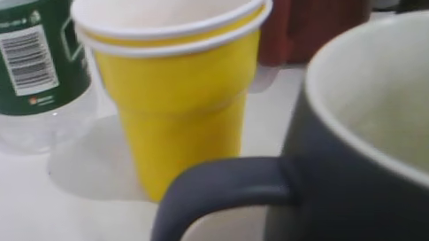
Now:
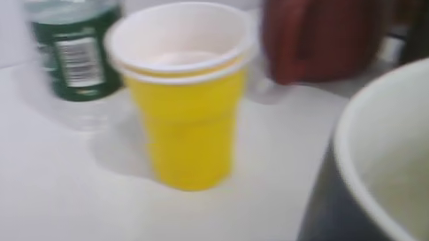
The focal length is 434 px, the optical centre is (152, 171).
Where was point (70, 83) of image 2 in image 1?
[15, 91]
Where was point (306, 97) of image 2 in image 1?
[298, 81]
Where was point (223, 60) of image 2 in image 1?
[243, 13]
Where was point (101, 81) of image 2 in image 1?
[58, 83]
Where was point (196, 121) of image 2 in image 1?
[208, 109]
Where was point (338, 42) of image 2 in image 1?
[327, 13]
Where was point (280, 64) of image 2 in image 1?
[270, 41]
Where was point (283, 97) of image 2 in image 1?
[273, 84]
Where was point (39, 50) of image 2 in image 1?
out of view
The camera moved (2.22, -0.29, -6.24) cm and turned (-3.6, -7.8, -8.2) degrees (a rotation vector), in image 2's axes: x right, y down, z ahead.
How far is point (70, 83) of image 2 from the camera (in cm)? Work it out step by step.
In image 1: (15, 91)
Lens distortion: small
Without the rotation = (15, 91) rotated by (3.6, 7.8, 8.2) degrees = (90, 51)
Disparity in y = 51 - 83 = -32 px
Pixels from centre = 51 - 171 = -120 px
Depth = (focal length * move down - pixels from centre * move ahead) / disparity = (434 * (-0.29) - (-120) * (-6.24)) / (-32) = (-125.86 - 748.8) / (-32) = -874.66 / (-32) = 27.3 cm
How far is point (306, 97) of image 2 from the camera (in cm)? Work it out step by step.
In image 1: (298, 81)
Lens distortion: small
Without the rotation = (298, 81) rotated by (3.6, 7.8, 8.2) degrees = (384, 74)
Disparity in x = 384 - 306 = 78 px
Pixels from centre = 384 - 152 = 232 px
Depth = (focal length * move right - pixels from centre * move ahead) / disparity = (434 * 2.22 - 232 * (-6.24)) / 78 = (963.48 - (-1447.68)) / 78 = 2411.16 / 78 = 30.9 cm
